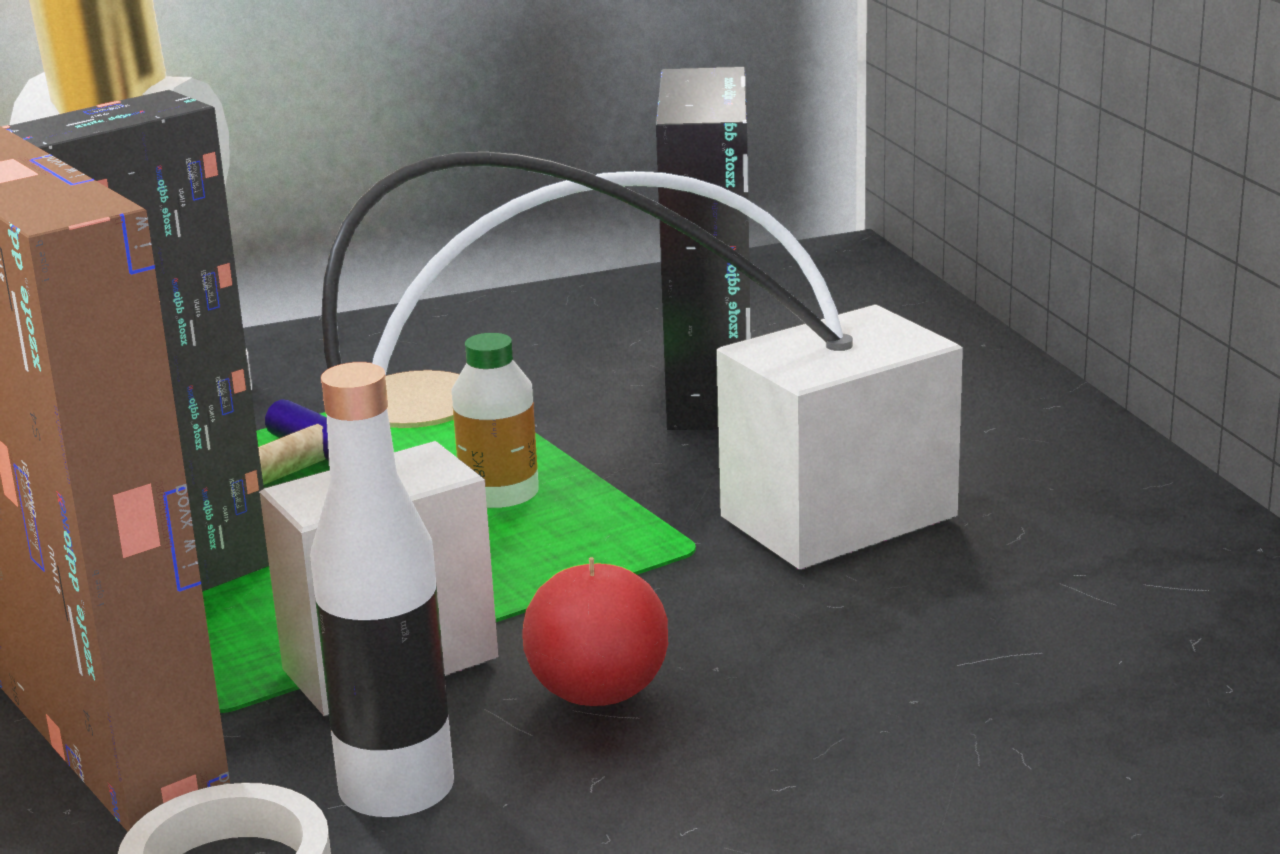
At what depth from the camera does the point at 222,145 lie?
1467 millimetres

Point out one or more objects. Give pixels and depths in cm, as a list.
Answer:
- box (689, 269): 139.6 cm

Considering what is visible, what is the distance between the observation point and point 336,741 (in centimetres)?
103.6

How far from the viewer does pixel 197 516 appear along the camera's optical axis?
1.235 metres

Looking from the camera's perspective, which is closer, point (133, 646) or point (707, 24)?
point (133, 646)

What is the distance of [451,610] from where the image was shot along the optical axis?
1139 millimetres

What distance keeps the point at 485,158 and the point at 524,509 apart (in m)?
0.277

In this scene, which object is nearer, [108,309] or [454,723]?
[108,309]

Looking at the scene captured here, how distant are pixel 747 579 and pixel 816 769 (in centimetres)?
20.5

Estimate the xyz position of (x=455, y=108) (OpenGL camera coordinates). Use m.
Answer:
(-0.155, 0.267, -1.722)

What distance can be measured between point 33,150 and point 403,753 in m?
0.351

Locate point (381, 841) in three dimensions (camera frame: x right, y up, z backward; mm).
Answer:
(-129, -206, -1020)

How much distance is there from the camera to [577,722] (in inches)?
43.76

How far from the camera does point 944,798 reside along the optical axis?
103.5cm

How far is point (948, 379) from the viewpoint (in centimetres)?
125.9

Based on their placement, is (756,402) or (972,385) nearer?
(756,402)

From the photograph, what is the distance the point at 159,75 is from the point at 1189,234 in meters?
0.702

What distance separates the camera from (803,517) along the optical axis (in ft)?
4.052
